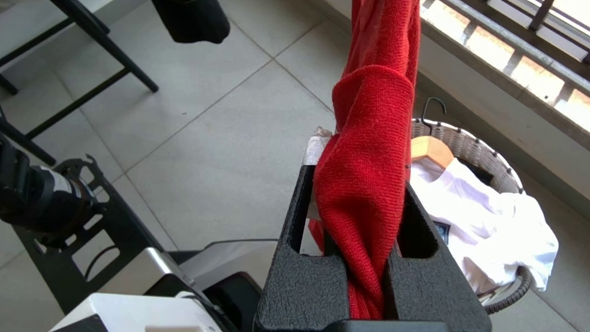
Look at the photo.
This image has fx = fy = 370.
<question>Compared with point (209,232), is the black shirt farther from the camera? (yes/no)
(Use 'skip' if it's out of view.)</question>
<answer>skip</answer>
<question>Does this frame include the white shirt? (yes/no)</question>
<answer>Yes.</answer>
